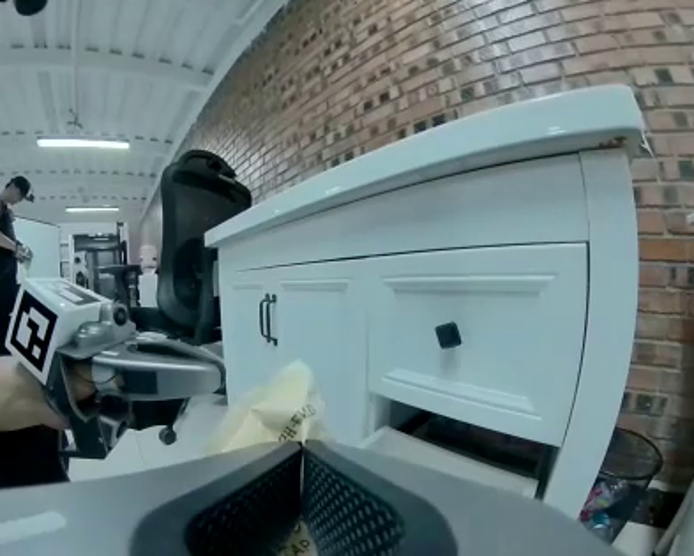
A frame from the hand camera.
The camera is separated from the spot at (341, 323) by 463 millimetres.
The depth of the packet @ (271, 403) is 109 millimetres.
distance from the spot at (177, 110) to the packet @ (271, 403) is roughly 3874 millimetres
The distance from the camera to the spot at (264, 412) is 106 millimetres.
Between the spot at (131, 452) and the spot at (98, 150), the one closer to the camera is the spot at (131, 452).
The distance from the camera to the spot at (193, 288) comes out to 947 millimetres.
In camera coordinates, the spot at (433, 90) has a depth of 784 millimetres.
